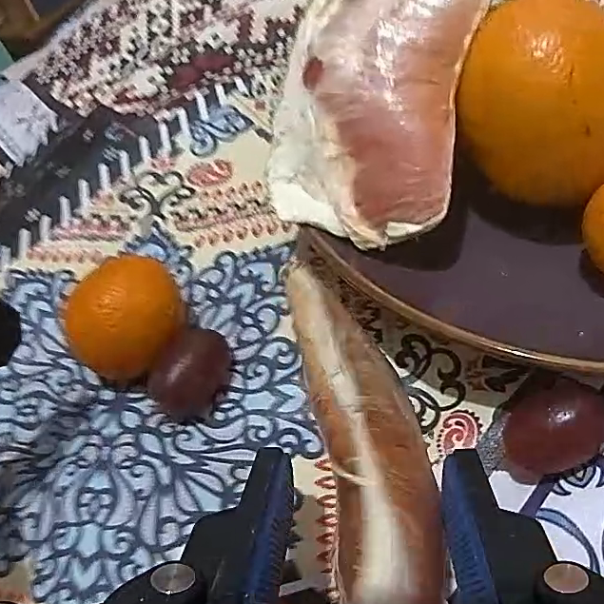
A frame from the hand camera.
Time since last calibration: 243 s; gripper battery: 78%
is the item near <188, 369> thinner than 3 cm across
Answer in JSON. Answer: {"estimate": true}
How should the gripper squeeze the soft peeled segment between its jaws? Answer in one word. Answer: Gently
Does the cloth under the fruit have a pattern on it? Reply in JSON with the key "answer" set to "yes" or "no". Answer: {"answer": "yes"}
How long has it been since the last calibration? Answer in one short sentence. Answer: It has been 243 seconds since the last calibration.
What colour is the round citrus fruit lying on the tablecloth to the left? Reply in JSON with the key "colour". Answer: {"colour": "orange"}
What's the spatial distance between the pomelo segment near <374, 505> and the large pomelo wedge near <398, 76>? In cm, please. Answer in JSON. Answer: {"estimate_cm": 11.2}
